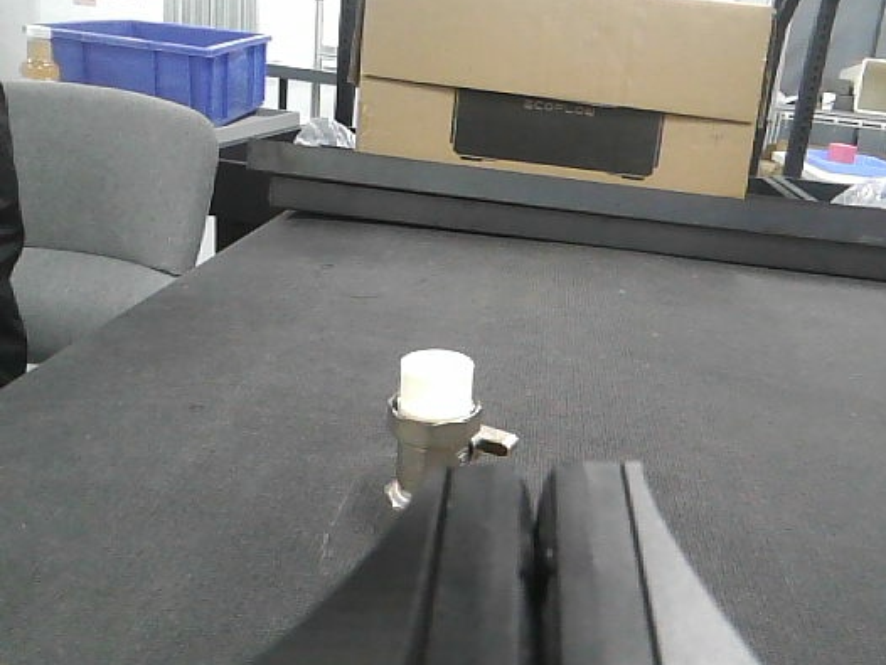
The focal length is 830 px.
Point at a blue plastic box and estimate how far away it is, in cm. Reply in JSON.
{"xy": [208, 69], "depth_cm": 137.7}
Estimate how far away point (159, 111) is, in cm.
112.7
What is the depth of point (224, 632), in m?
0.322
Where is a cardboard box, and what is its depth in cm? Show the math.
Position in the image: (548, 78)
Opposite edges: (359, 55), (758, 103)
Apparent size = sqrt((758 - 359)**2 + (103 - 55)**2) = 402 px
True size ~ 43.9 cm
Depth = focal length * true size / apparent size = 830 * 43.9 / 402 = 90.6 cm
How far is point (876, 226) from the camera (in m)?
0.930
